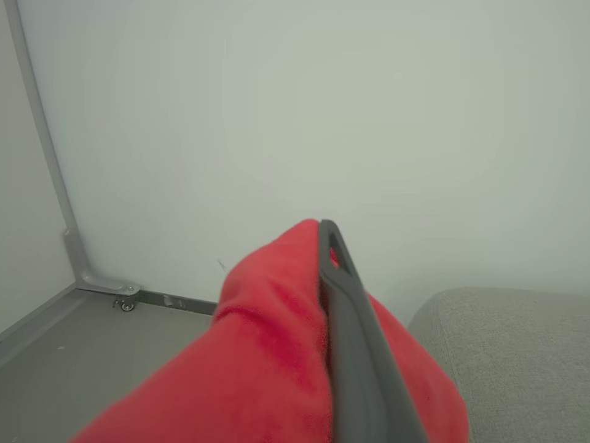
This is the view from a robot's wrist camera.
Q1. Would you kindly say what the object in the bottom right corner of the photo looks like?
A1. It looks like a grey upholstered piece of furniture with a rounded corner, such as a seat or cushion.

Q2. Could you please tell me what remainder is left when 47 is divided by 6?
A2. The remainder is 5.

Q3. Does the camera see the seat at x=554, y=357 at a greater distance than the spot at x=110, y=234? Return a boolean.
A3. False

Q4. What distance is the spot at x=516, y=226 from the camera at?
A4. Close to 0.59 metres.

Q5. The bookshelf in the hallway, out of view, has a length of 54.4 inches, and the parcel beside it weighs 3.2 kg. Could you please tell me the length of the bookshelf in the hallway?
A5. The bookshelf in the hallway is 54.4 inches long.

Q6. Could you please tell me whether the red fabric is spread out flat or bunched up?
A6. The red fabric is bunched up.

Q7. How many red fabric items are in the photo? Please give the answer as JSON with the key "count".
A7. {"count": 1}

